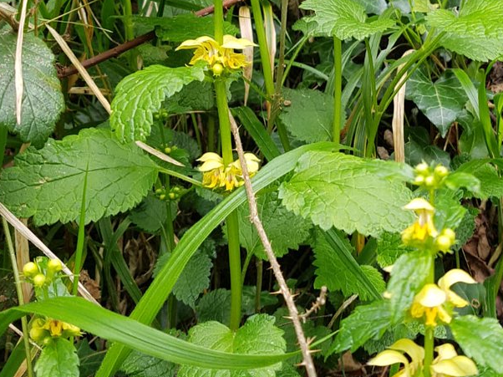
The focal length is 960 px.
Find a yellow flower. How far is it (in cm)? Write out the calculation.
Position in the image: (217, 52)
Opposite edges: (176, 47), (244, 57)
Size in pixels = sqrt((244 - 176)^2 + (57 - 47)^2) = 69 px
True size ≈ 3.3 cm
Depth = focal length * true size / size in pixels = 960 * 3.3 / 69 = 45.9 cm
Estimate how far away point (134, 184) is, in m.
0.495
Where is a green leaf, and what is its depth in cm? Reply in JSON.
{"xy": [76, 179], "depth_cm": 49.7}
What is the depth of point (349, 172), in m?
0.433
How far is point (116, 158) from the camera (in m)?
0.505
